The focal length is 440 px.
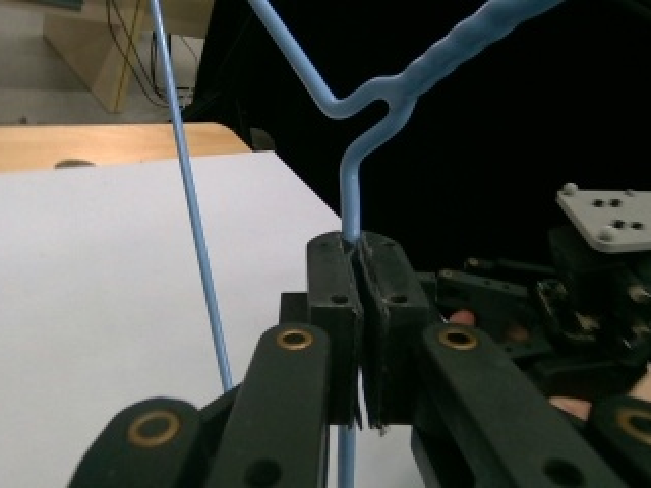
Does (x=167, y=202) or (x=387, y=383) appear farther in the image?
(x=167, y=202)

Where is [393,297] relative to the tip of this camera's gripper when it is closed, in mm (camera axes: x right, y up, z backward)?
(8, -2, 32)

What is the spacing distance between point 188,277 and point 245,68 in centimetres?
108.8

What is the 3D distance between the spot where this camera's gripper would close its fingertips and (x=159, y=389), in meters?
0.229

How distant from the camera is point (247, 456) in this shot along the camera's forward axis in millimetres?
49

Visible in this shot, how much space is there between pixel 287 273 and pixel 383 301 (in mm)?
361

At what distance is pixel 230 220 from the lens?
0.455m

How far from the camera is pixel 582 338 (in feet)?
0.699

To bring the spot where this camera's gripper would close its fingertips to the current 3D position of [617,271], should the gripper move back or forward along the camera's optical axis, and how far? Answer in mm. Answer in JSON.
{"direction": "forward", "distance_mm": 90}

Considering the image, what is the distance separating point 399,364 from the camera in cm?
8.0

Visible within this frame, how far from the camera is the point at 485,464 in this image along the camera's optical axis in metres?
0.053

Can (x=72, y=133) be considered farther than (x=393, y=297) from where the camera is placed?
Yes

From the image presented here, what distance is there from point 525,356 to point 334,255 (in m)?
0.151

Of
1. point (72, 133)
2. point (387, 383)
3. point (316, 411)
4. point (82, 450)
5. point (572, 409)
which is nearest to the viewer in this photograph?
point (316, 411)

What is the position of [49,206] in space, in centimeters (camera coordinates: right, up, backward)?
(-23.0, 3.1, -35.6)

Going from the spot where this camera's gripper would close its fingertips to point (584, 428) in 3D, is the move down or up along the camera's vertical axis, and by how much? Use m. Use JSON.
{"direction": "down", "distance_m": 0.017}

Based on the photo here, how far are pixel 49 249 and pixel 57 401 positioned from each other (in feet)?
0.414

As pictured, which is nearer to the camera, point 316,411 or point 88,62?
point 316,411

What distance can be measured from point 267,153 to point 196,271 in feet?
0.858

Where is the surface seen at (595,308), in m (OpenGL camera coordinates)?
(0.129, -0.031, -0.217)

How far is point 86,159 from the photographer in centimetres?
44.4

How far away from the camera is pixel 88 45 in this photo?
1.526 metres

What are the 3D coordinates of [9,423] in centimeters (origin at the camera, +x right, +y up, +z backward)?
(-17.5, -10.0, -23.4)

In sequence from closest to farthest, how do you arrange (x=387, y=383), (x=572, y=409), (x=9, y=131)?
(x=387, y=383) < (x=572, y=409) < (x=9, y=131)

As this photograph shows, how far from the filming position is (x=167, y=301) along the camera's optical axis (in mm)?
344

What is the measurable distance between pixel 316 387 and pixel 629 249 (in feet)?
0.636

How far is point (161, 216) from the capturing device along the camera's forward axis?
41.1 centimetres
